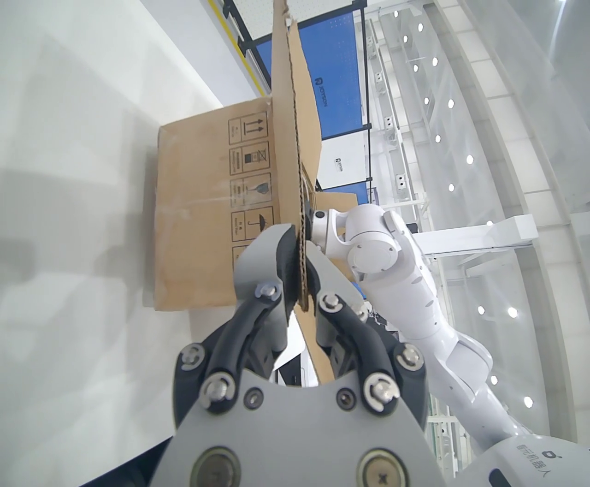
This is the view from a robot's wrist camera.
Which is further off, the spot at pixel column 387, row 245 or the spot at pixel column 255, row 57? the spot at pixel column 255, row 57
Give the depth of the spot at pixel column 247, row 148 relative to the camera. 8.7 in
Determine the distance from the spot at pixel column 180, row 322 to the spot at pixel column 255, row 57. 104.9 in
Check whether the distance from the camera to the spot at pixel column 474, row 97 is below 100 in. no
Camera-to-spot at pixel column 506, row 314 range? 190.0 in
